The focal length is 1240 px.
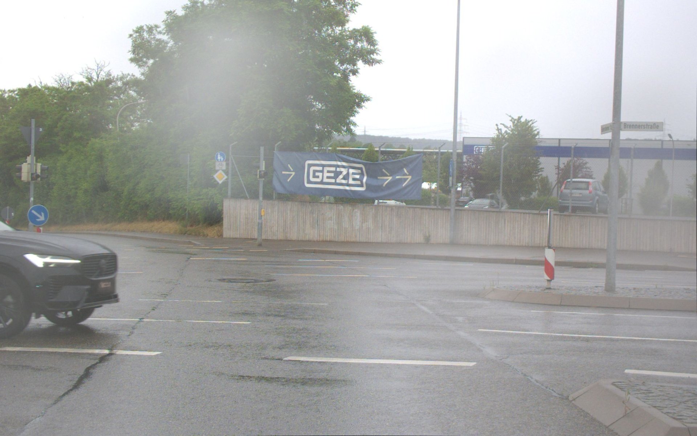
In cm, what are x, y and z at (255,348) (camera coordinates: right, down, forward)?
(-93, 138, 1272)

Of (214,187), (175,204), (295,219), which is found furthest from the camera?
(175,204)

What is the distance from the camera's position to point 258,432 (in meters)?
8.21

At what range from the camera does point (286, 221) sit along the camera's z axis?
4517 cm

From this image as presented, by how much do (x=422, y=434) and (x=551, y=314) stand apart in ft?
40.6

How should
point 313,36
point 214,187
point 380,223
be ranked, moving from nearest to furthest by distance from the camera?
point 380,223, point 313,36, point 214,187

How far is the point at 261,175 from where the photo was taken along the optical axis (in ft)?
161

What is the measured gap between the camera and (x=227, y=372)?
1097 centimetres

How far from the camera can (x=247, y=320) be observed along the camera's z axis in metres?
15.8

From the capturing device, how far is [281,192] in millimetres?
49036

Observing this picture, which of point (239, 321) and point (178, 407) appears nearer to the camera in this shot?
point (178, 407)

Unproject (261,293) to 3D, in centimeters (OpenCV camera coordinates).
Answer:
(-139, 129, 2026)

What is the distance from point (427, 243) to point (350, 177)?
14.4 ft

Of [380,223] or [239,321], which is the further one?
[380,223]

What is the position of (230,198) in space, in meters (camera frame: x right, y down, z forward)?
(-4.58, -0.58, 49.16)

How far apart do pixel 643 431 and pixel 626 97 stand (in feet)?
40.9

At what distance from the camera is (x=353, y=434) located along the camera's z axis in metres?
8.07

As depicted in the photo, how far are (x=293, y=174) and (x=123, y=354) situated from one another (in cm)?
3279

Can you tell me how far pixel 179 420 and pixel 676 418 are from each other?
3.34m

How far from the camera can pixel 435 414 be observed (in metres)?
8.88

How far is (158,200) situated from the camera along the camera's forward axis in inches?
2699

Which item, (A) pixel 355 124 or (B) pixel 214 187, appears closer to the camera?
(A) pixel 355 124

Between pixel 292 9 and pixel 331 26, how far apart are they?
112 inches
